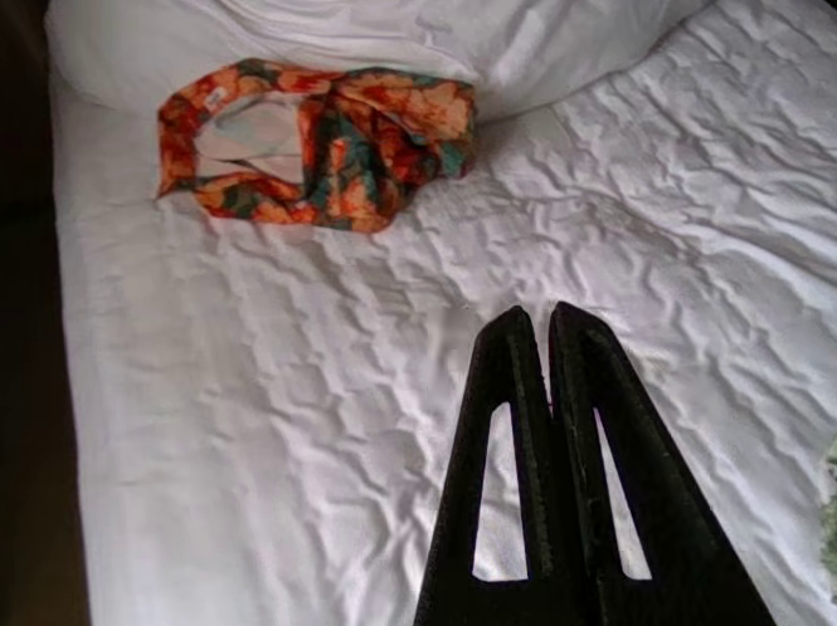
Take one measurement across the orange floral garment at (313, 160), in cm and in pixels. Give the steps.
Real span ~ 19.6 cm
Endpoints: (309, 222), (320, 72)
Span in pixels = sqrt((320 - 309)**2 + (222 - 72)**2) = 150 px
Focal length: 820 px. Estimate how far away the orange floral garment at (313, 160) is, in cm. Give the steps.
Distance from the camera = focal length * real span / span in pixels = 820 * 19.6 / 150 = 107.1 cm
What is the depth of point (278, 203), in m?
1.06
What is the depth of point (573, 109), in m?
1.13
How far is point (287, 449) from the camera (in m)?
0.86
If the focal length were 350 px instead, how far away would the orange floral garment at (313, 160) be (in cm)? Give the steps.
Distance from the camera = focal length * real span / span in pixels = 350 * 19.6 / 150 = 45.7 cm
